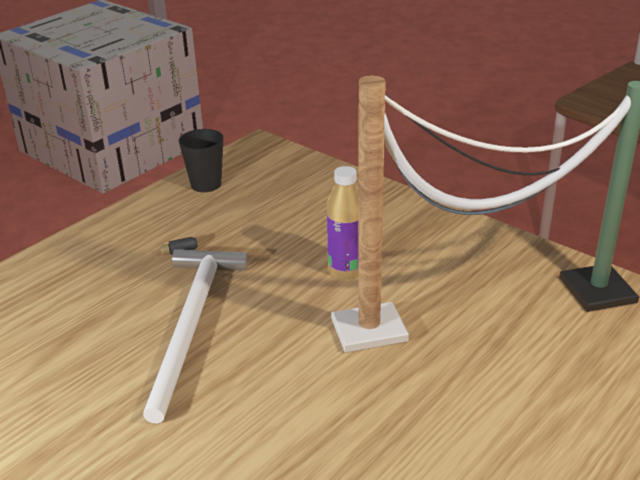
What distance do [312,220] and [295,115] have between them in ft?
6.490

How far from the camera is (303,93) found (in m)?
3.484

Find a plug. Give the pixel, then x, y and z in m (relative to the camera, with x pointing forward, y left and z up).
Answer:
(179, 245), at (1.309, 0.214, -0.008)

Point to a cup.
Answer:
(203, 159)

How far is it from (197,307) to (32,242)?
5.306 ft

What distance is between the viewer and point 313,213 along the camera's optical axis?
4.626 ft

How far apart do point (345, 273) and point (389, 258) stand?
3.37 inches

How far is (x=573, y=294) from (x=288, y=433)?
0.466 meters

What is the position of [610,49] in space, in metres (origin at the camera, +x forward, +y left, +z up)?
(3.793, -1.279, 0.839)

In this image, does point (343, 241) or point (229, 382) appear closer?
point (229, 382)

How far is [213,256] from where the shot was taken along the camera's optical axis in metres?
1.272

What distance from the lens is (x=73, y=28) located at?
291.1 cm

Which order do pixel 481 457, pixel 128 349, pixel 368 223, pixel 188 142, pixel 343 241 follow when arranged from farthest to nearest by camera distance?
pixel 188 142 > pixel 343 241 > pixel 128 349 > pixel 368 223 > pixel 481 457

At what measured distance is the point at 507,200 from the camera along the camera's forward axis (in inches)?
42.83

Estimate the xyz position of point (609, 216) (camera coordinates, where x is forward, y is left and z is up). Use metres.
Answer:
(1.141, -0.383, 0.031)

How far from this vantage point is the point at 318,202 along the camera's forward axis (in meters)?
1.438

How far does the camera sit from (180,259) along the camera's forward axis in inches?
50.21

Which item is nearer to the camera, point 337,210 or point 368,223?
point 368,223

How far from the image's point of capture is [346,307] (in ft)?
3.949
